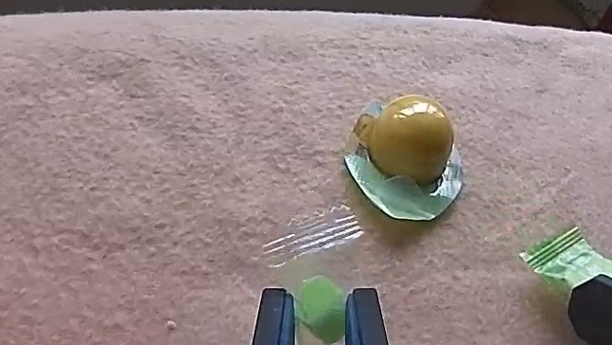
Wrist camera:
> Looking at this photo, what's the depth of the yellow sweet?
It's roughly 17.1 centimeters from the lens.
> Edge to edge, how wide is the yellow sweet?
Just about 2.7 centimeters.
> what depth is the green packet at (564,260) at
Estimated at 16.0 centimeters.
